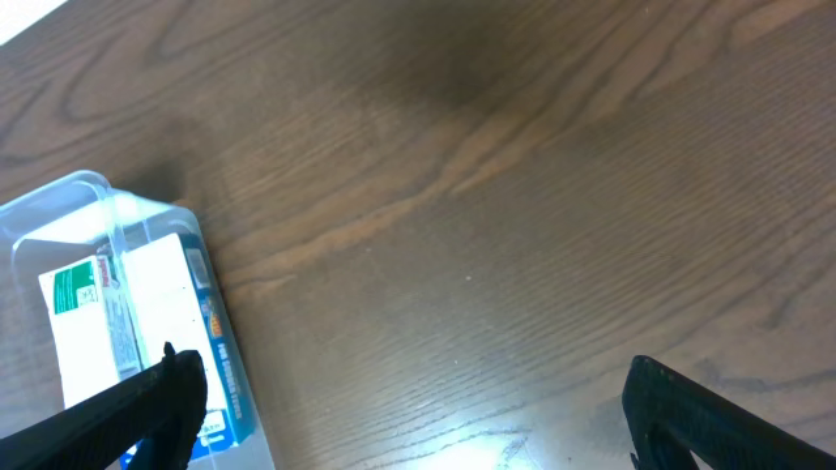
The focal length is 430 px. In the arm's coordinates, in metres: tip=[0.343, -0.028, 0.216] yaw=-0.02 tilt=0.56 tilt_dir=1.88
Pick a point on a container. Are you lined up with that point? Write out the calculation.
Container: pixel (76, 219)
Going straight down, the gripper lands at: (474, 310)
Gap right in the picture ≈ -0.296 m
Gap up in the picture ≈ 0.064 m
Picture right, in the arm's axes = (cos(yaw), sin(yaw)) = (cos(-0.02), sin(-0.02)) = (1.000, -0.020)
Picture up, in the arm's axes = (-sin(yaw), cos(yaw)) = (0.020, 1.000)
Move = gap right × picture right + gap up × picture up = -0.296 × (1.000, -0.020) + 0.064 × (0.020, 1.000) = (-0.295, 0.070) m
Goal = tip + move = (0.343, -0.028) + (-0.295, 0.070) = (0.048, 0.042) m
Length of the move = √((-0.295)² + 0.070²) = 0.303 m
Lined up (within 0.02 m)? 0.303 ≥ 0.02, so no
